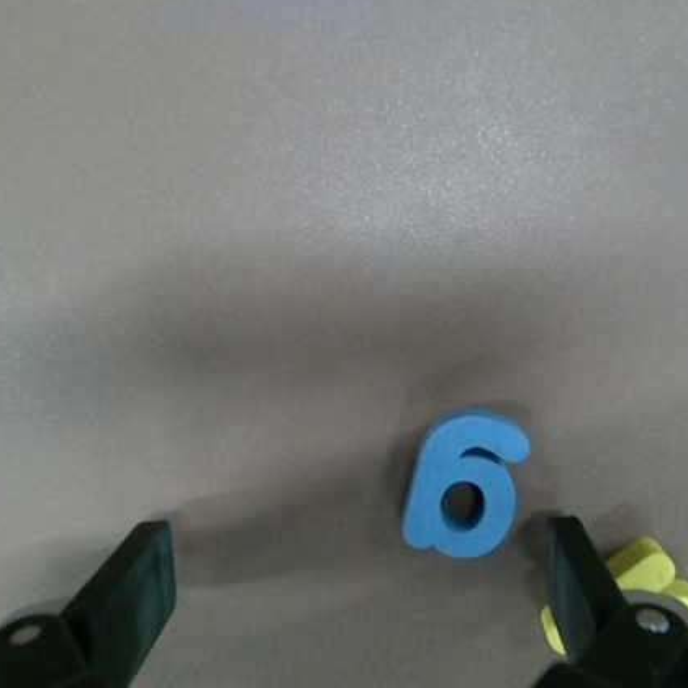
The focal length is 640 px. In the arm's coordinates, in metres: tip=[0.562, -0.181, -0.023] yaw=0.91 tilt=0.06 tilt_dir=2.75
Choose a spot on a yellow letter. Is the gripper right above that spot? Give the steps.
Yellow letter: at (646, 580)
Where the gripper would land: (361, 528)
Gap right in the image ~ 0.066 m
Gap up in the image ~ -0.004 m
Image right, in the arm's axes = (cos(yaw), sin(yaw)) = (cos(0.91), sin(0.91)) = (0.614, 0.790)
Image up, in the arm's axes = (-sin(yaw), cos(yaw)) = (-0.790, 0.614)
Move = gap right * image right + gap up * image up = 0.066 * (0.614, 0.790) + (-0.004) * (-0.790, 0.614) = (0.044, 0.050) m
Target = tip + move = (0.562, -0.181) + (0.044, 0.050) = (0.606, -0.131) m
Distance to move = sqrt(0.044**2 + 0.050**2) = 0.067 m
Lined up (within 0.02 m)? 0.067 >= 0.02, so no
